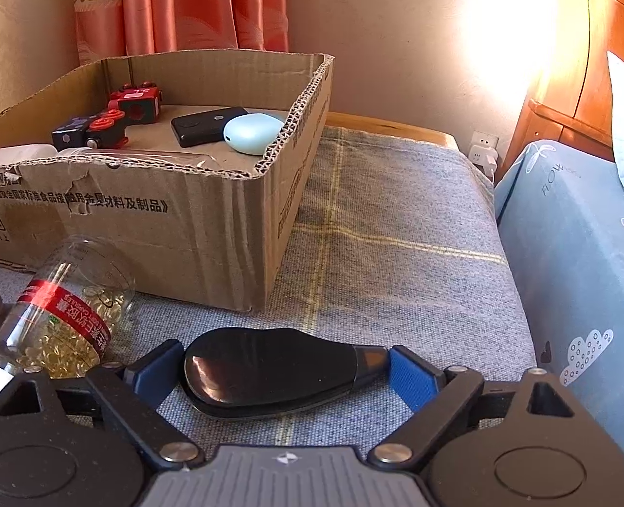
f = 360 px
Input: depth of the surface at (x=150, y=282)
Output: Maybe 15.8 cm.
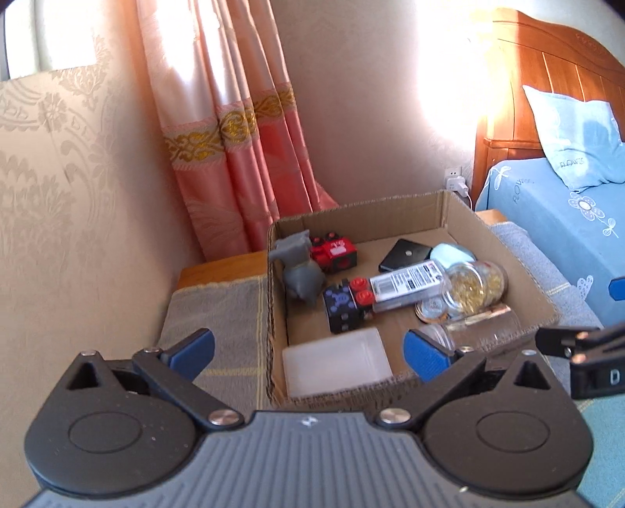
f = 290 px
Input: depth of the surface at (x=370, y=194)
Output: Maybe 110.8 cm.
